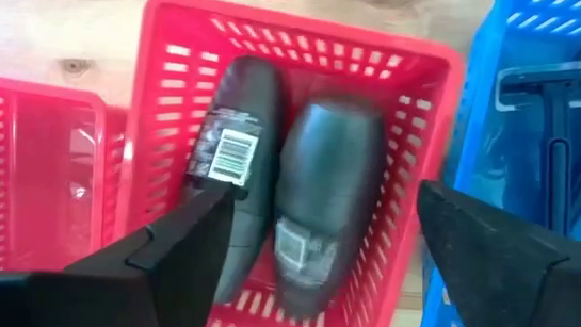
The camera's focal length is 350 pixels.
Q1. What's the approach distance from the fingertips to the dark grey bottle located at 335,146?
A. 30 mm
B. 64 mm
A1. A

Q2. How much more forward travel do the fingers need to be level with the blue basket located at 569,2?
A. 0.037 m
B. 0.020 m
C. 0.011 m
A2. A

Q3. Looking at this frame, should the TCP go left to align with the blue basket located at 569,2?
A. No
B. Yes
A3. A

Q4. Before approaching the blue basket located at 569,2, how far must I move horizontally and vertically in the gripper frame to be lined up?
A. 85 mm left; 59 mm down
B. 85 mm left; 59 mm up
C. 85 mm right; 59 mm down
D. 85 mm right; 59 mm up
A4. D

